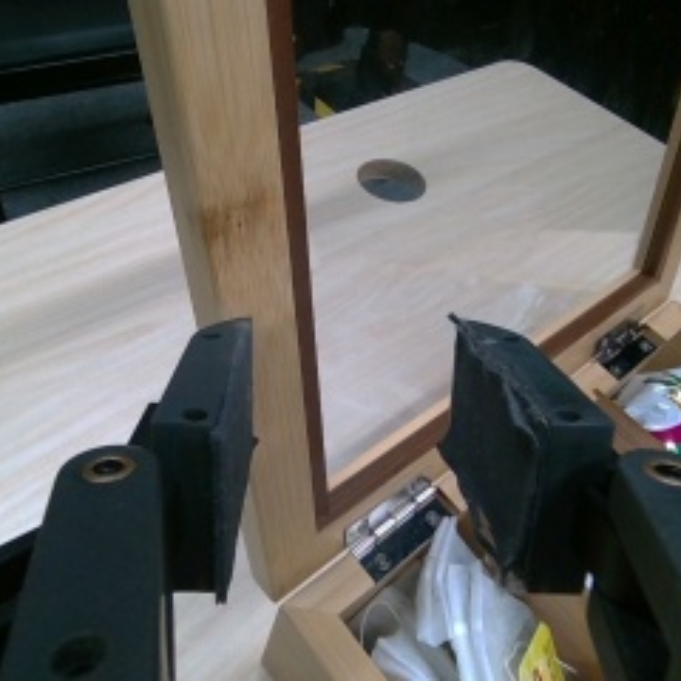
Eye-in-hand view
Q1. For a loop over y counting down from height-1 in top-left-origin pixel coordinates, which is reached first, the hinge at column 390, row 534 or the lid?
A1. The hinge.

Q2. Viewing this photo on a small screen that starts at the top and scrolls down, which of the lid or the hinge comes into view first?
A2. The lid.

